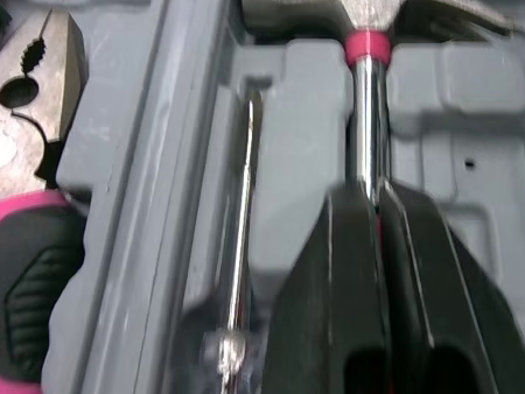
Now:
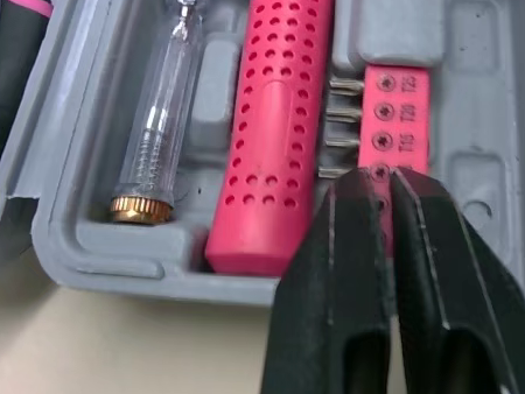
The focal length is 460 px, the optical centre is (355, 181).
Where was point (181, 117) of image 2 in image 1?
out of view
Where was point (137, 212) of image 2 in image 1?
out of view
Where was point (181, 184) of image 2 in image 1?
out of view
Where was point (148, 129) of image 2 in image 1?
out of view
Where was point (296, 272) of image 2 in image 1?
on the gripper
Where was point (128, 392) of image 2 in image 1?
out of view
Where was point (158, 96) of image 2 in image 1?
out of view
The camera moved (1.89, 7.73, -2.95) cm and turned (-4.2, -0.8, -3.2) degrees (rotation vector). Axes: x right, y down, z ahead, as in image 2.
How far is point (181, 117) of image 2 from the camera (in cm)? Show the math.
Match in image 1: out of view, so can't triangulate
Depth ≈ 12.3 cm
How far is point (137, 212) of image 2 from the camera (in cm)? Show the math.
Match in image 1: out of view, so can't triangulate
Depth ≈ 10.4 cm
